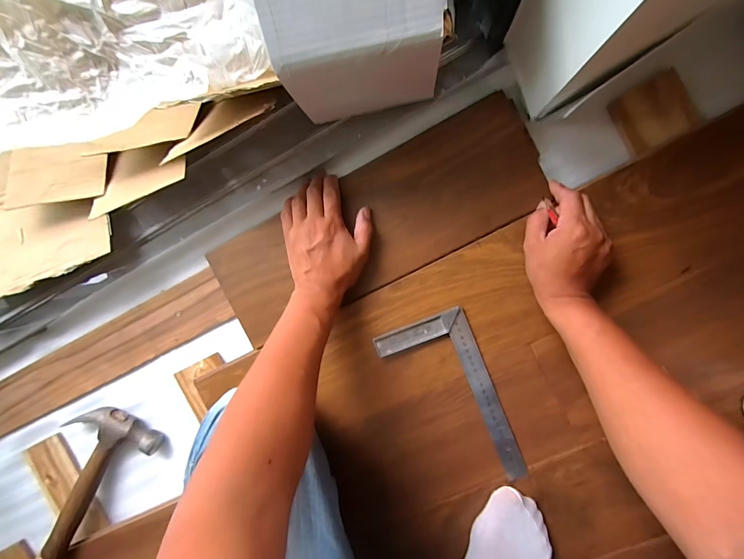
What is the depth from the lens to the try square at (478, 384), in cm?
48.0
